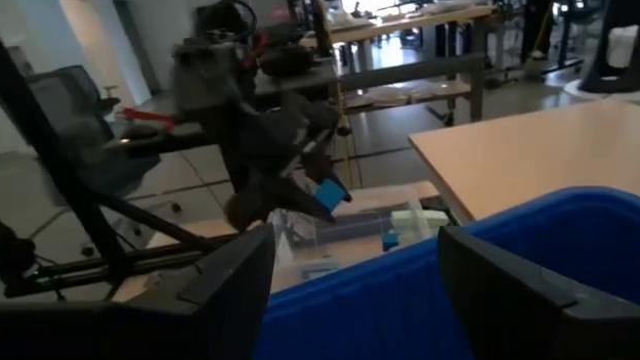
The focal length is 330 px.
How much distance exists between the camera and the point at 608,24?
52.46 inches

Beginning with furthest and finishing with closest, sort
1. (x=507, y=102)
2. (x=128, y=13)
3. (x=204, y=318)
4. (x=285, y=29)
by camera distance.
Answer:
(x=128, y=13)
(x=507, y=102)
(x=285, y=29)
(x=204, y=318)

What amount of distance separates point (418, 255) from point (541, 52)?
426.0cm

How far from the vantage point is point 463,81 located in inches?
98.91

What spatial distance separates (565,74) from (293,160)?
442.5cm

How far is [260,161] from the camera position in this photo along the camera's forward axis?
374mm

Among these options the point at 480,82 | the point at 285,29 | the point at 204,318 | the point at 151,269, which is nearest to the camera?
the point at 204,318

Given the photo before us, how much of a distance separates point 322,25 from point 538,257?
1.193m

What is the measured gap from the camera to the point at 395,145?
2.906 m

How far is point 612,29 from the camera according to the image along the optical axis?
4.363 ft

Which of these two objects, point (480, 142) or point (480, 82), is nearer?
point (480, 142)

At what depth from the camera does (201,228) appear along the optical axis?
0.887 metres

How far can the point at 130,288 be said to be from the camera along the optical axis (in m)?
0.711

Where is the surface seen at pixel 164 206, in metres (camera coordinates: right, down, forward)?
(-1.289, 0.217, 2.764)

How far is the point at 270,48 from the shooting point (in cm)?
104.8

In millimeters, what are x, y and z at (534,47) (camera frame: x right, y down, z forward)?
(2358, -1462, 3592)

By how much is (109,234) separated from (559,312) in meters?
0.826

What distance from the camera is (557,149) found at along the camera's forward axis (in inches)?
35.43

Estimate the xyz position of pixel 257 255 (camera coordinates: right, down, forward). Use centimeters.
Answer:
(-1.7, 2.0, 8.9)

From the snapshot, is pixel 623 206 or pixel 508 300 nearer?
pixel 508 300

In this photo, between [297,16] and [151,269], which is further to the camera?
[297,16]

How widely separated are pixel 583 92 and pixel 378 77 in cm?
130.7

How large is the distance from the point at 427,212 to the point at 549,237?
0.351 m
